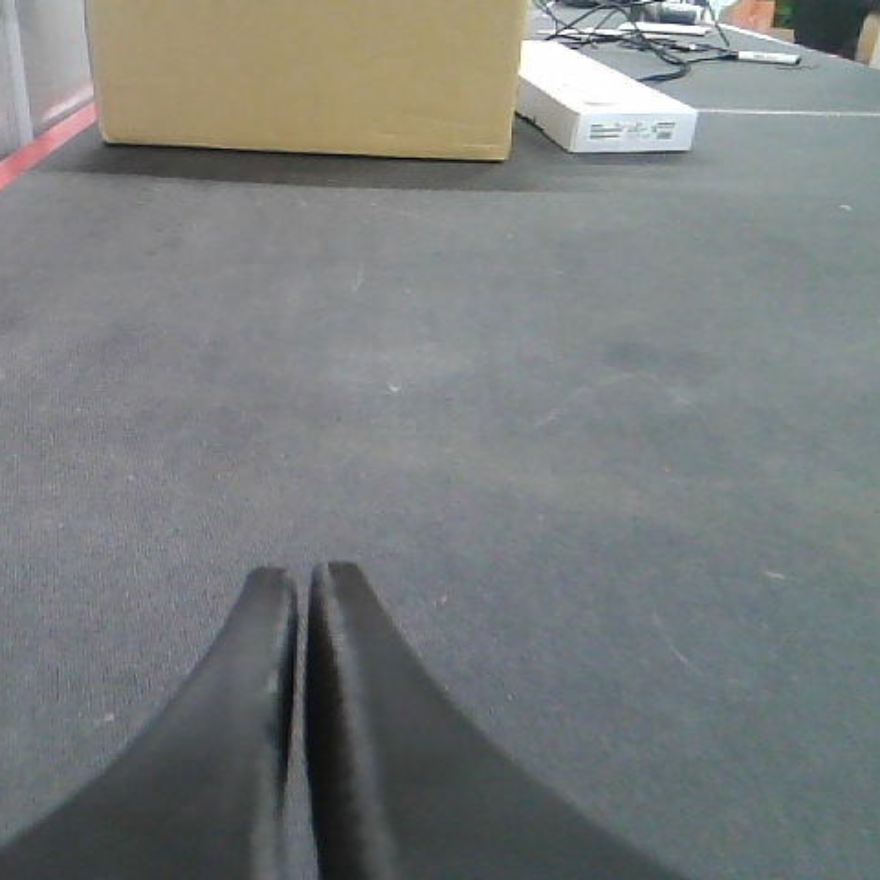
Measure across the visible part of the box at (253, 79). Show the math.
Actual size ≈ 44.9 cm
Endpoints: (94, 79), (516, 79)
Apparent size = 516 - 94 = 422 px
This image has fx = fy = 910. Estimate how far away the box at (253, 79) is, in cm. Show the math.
Depth = focal length * actual size / apparent size = 910 * 44.9 / 422 = 96.8 cm
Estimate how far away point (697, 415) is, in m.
0.49
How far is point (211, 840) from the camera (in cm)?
6.1
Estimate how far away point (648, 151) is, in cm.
103.9
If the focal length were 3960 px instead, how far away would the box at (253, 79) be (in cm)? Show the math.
Depth = focal length * actual size / apparent size = 3960 * 44.9 / 422 = 421.3 cm
